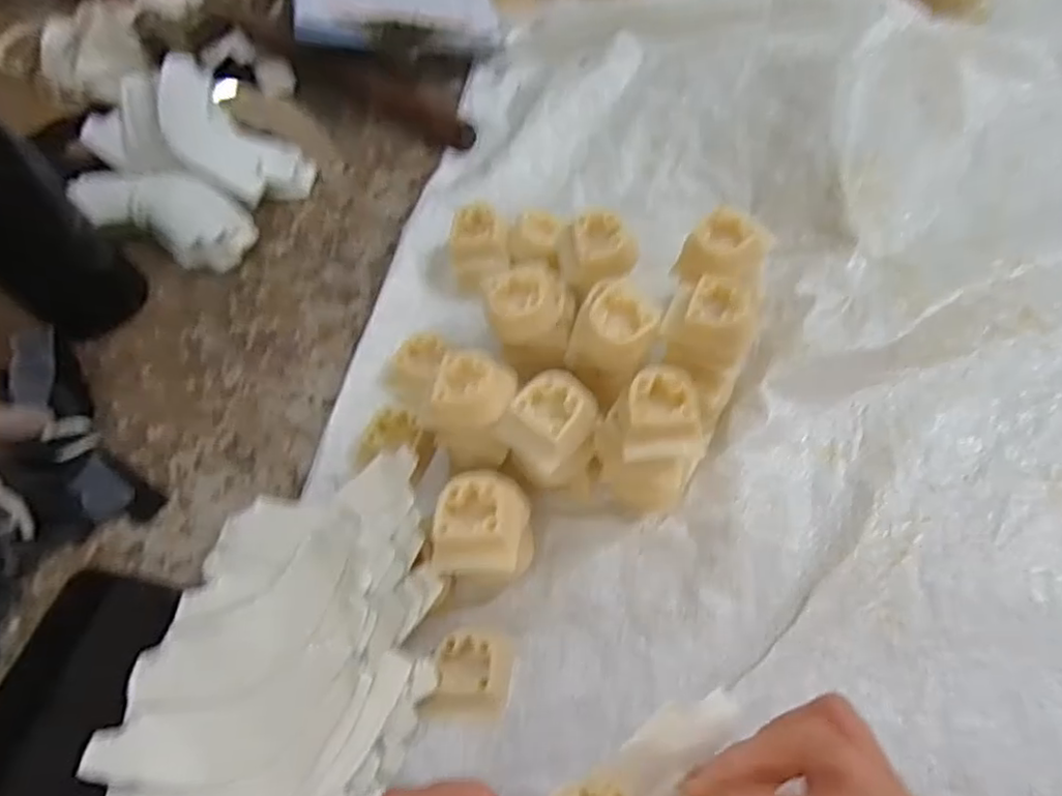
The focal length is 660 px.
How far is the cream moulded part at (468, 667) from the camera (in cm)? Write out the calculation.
Opposite edges: (435, 669), (512, 669)
Physical size ≈ 3.7 cm
Size in the image = 512 - 435 = 77 px
Distance from the camera = focal length × physical size / size in the image = 660 × 3.7 / 77 = 31.7 cm
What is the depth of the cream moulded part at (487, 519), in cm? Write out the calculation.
Opposite edges: (480, 471), (480, 578)
Physical size ≈ 4.9 cm
Size in the image = 578 - 471 = 107 px
Distance from the camera = focal length × physical size / size in the image = 660 × 4.9 / 107 = 30.2 cm
